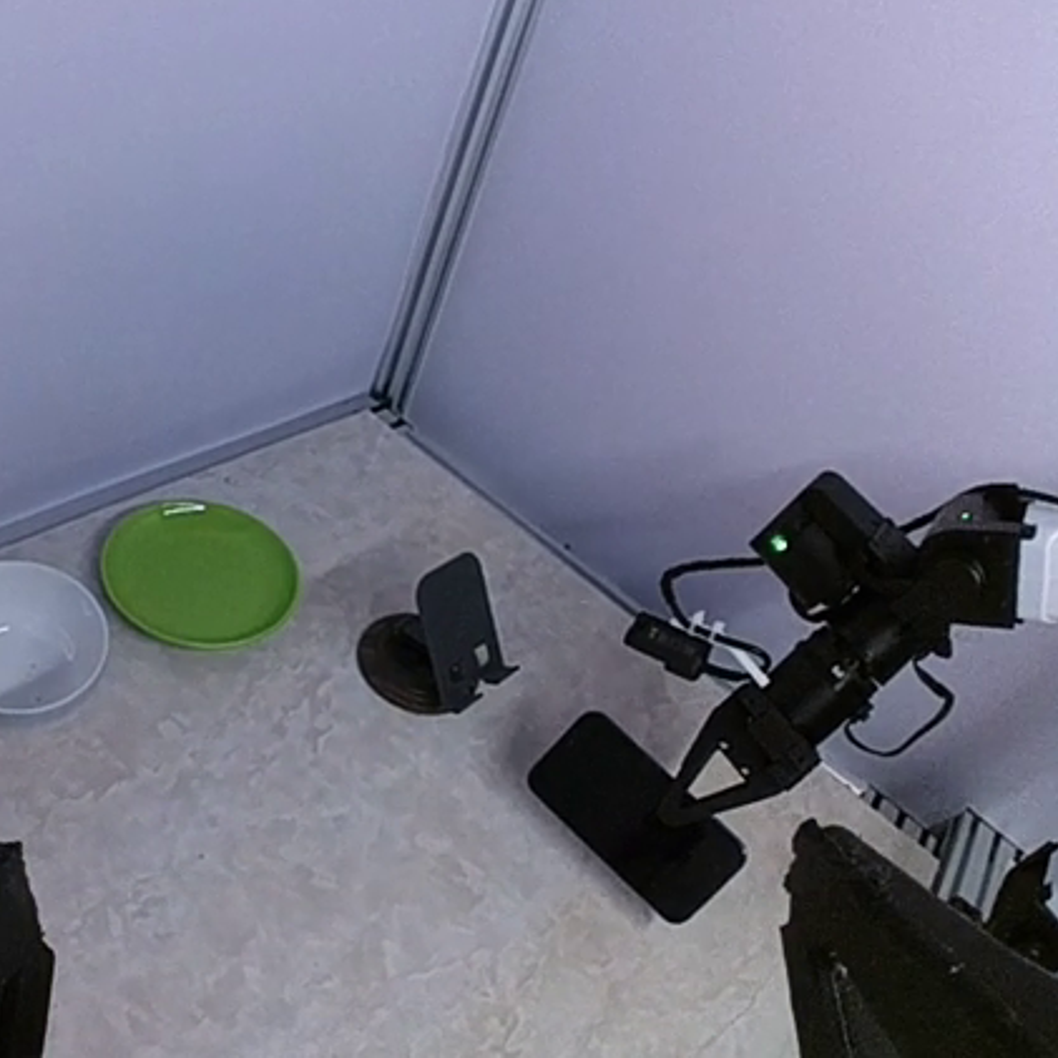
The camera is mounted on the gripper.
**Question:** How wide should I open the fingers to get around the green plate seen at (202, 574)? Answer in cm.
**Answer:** 14.9 centimetres

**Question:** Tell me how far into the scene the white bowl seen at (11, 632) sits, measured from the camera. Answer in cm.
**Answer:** 53.2 centimetres

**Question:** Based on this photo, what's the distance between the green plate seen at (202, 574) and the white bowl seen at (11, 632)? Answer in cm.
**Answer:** 16.4 centimetres

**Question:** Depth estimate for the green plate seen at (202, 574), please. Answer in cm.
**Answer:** 65.8 centimetres

